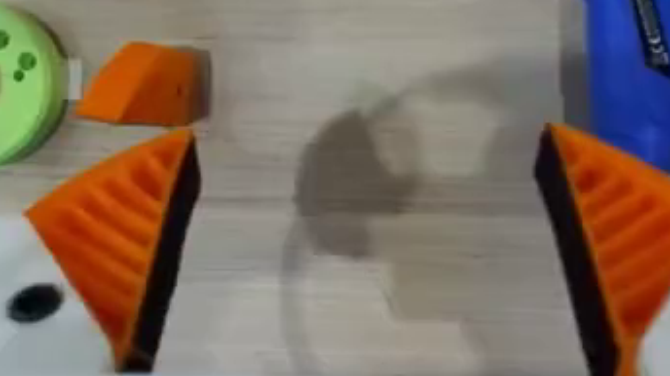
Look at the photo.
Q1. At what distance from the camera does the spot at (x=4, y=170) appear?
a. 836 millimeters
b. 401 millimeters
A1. b.

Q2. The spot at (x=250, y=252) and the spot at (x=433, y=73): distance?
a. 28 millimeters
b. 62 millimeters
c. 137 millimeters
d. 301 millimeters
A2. c.

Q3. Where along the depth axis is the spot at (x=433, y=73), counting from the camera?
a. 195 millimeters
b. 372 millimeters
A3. b.

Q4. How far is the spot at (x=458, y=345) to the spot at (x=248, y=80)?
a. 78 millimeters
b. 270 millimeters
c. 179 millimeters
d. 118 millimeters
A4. c.

